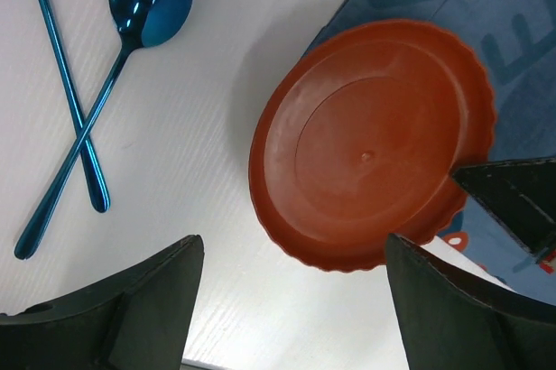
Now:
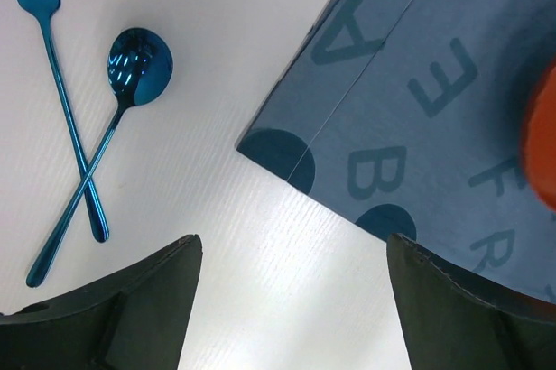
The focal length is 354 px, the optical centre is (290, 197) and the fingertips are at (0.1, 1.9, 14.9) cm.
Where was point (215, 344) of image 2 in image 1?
[225, 326]
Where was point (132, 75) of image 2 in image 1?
[139, 4]
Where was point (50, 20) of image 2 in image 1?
out of view
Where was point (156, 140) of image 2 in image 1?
[169, 94]
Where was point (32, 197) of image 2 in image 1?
[17, 155]
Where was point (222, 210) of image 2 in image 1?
[243, 184]
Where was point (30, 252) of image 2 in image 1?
[18, 219]
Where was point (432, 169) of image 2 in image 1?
[498, 146]
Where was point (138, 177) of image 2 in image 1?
[146, 137]
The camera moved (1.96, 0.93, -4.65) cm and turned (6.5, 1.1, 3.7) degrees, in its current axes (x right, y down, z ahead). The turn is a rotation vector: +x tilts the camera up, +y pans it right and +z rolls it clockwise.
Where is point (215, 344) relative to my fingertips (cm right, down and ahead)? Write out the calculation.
Same point in image 1: (225, 326)
Lens distortion: small
Corrected for the turn = (225, 326) rotated by (-6.5, -1.1, -3.7) degrees = (225, 379)
Disparity in y = 379 − 344 = 35 px
Pixels from centre = 379 − 197 = 182 px
Depth = (focal length × move down − pixels from centre × move ahead) ÷ disparity = (354 × 0.93 − 182 × (-4.65)) ÷ 35 = (329.22 − (-846.3)) ÷ 35 = 1175.52 ÷ 35 = 33.6 cm
Right of the camera ≈ -7.3 cm
Down from the camera ≈ 14.1 cm
Offset = (right, down, depth) − fingertips = (-7.3, 14.1, 33.6) − (0.1, 1.9, 14.9) = (-7.4, 12.2, 18.7) cm
Between the fingers? no
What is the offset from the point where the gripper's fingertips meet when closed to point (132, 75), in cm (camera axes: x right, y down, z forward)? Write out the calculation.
Same point in image 1: (139, 4)
Lens distortion: small
Corrected for the turn = (139, 4) rotated by (-6.5, -1.1, -3.7) degrees = (128, 62)
Disparity in y = 62 − 75 = -13 px
Pixels from centre = 62 − 197 = -135 px
Depth = (focal length × move down − pixels from centre × move ahead) ÷ disparity = (354 × 0.93 − (-135) × (-4.65)) ÷ (-13) = (329.22 − 627.75) ÷ (-13) = -298.53 ÷ (-13) = 23.0 cm
Right of the camera ≈ -10.4 cm
Down from the camera ≈ -8.0 cm
Offset = (right, down, depth) − fingertips = (-10.4, -8.0, 23.0) − (0.1, 1.9, 14.9) = (-10.5, -9.9, 8.1) cm
Between the fingers? no
